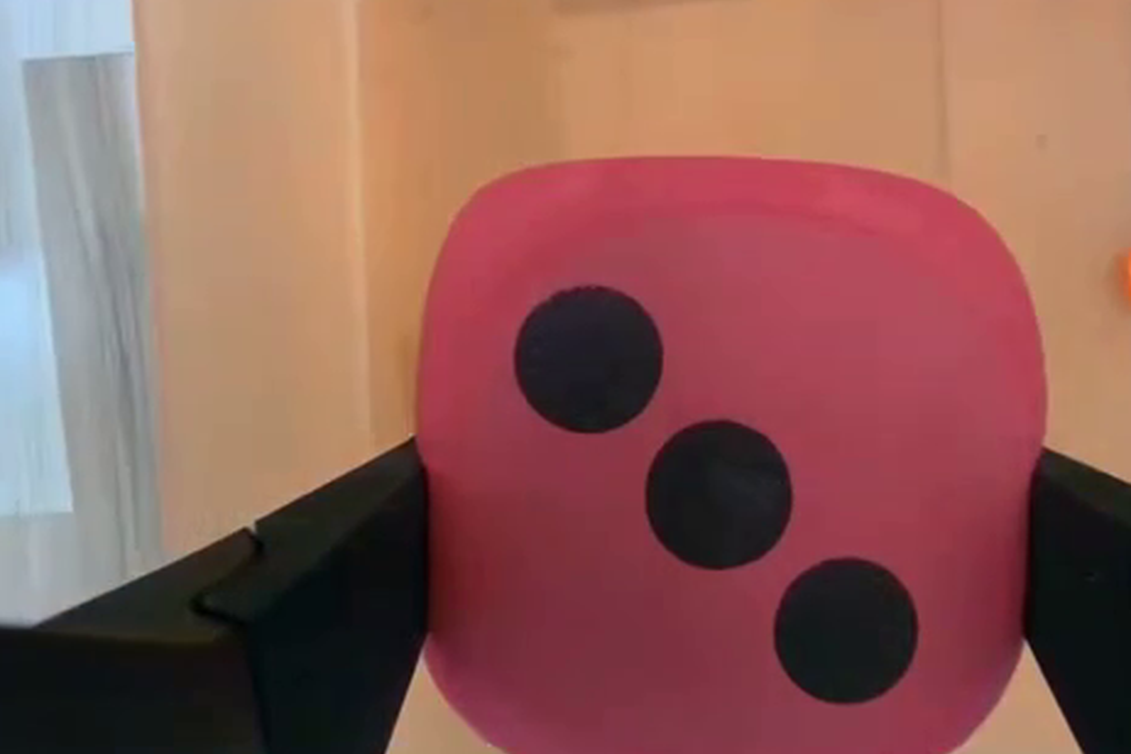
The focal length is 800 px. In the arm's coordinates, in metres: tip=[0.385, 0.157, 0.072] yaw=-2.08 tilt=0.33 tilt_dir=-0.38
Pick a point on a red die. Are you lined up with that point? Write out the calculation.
Red die: pixel (730, 449)
Going straight down, the gripper lands at: (722, 466)
Error right in the picture ≈ 0.000 m
Error up in the picture ≈ 0.006 m
Picture right, in the arm's axes = (cos(yaw), sin(yaw)) = (cos(-2.08), sin(-2.08)) = (-0.487, -0.873)
Picture up, in the arm's axes = (-sin(yaw), cos(yaw)) = (0.873, -0.487)
Move = error right * picture right + error up * picture up = 0.000 * (-0.487, -0.873) + 0.006 * (0.873, -0.487) = (0.005, -0.003) m
Target = tip + move = (0.385, 0.157) + (0.005, -0.003) = (0.390, 0.154) m
Length of the move = sqrt(0.005^2 + (-0.003)^2) = 0.006 m
Lined up (within 0.02 m)? 0.006 < 0.02, so yes
